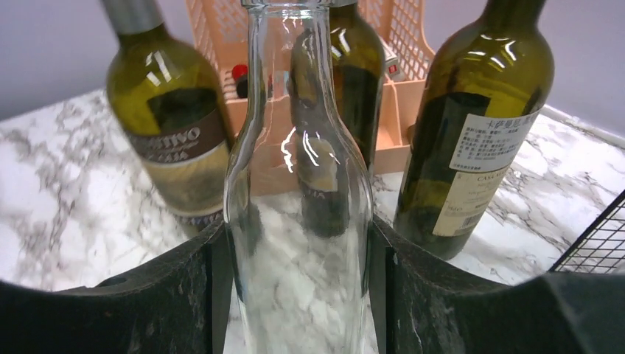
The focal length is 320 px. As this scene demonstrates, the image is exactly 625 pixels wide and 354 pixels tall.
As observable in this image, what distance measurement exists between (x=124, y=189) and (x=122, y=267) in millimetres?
117

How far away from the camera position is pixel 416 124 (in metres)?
0.24

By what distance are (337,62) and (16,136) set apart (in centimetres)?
56.0

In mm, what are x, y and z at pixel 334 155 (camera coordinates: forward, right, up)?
(107, 7, 8)

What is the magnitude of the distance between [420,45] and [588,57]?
0.22m

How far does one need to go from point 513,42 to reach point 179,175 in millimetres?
225

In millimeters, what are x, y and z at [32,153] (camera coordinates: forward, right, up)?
(462, -412, 37)

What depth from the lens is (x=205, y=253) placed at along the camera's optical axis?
0.316 feet

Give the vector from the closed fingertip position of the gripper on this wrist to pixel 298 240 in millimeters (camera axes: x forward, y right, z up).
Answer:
(-39, 0, -2)

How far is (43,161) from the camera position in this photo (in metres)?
0.45

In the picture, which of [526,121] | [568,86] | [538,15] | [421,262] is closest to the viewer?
[421,262]

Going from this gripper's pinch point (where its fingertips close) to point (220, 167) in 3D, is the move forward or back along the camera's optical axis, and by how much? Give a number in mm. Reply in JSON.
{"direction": "forward", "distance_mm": 90}

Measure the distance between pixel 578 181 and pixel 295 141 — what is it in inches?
16.93

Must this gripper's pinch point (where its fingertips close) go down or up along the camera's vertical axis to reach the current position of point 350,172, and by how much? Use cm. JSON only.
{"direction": "up", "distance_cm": 2.1}

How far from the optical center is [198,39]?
0.46 metres

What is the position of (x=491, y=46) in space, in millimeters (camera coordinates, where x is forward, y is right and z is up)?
(180, 101, 76)

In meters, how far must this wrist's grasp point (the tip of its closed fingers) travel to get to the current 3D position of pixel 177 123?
0.11

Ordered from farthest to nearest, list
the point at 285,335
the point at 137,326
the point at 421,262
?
the point at 285,335
the point at 421,262
the point at 137,326

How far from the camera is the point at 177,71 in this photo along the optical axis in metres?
0.19

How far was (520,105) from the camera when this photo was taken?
0.608ft

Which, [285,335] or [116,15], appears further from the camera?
[116,15]

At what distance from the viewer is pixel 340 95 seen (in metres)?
0.22

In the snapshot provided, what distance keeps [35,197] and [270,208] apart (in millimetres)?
449

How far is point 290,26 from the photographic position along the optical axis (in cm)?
9.4

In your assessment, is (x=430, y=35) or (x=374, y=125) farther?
(x=430, y=35)

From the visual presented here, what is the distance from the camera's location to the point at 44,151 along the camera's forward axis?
18.27 inches

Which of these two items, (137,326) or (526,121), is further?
(526,121)
